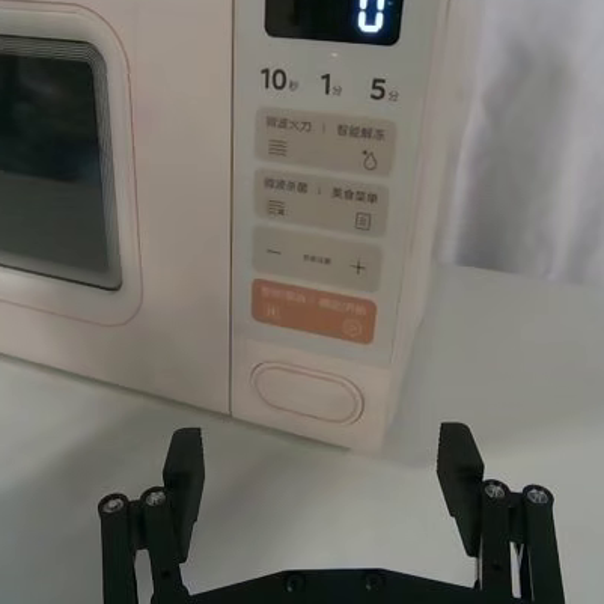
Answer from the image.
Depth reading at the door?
10.2in
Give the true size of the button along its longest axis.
2.3in
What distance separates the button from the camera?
11.4in
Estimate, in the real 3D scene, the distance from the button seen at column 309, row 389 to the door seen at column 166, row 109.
5.8in
